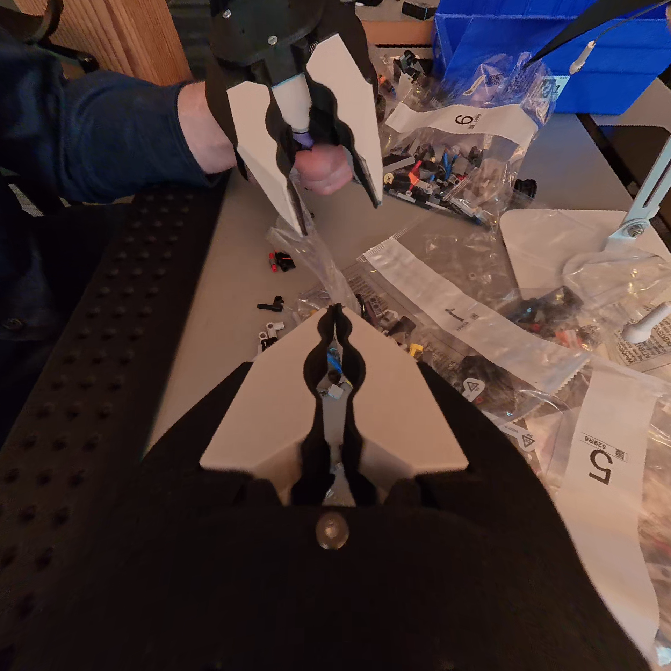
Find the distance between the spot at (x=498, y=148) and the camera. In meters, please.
approx. 0.314 m
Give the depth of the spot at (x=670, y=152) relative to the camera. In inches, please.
approx. 9.1 in
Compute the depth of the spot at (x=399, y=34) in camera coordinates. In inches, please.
approx. 20.7 in
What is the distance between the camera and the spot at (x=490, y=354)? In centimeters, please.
approx. 22.0 cm
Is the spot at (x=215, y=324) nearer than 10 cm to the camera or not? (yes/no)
no
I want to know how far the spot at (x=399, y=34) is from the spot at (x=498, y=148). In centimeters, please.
approx. 41.7 cm
